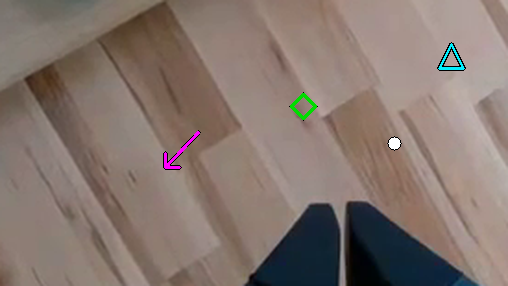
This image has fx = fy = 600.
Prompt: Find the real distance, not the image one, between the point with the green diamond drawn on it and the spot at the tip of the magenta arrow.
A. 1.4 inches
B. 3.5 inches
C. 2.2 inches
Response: B. 3.5 inches

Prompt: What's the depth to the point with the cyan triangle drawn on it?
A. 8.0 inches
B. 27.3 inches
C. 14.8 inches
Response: C. 14.8 inches

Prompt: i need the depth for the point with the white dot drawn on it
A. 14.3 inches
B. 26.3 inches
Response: A. 14.3 inches

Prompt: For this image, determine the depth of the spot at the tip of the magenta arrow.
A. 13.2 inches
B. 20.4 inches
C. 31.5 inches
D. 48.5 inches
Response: A. 13.2 inches

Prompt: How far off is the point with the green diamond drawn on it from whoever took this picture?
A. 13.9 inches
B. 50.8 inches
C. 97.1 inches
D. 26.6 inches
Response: A. 13.9 inches

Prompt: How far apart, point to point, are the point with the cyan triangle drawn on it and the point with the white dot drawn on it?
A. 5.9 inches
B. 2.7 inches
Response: B. 2.7 inches

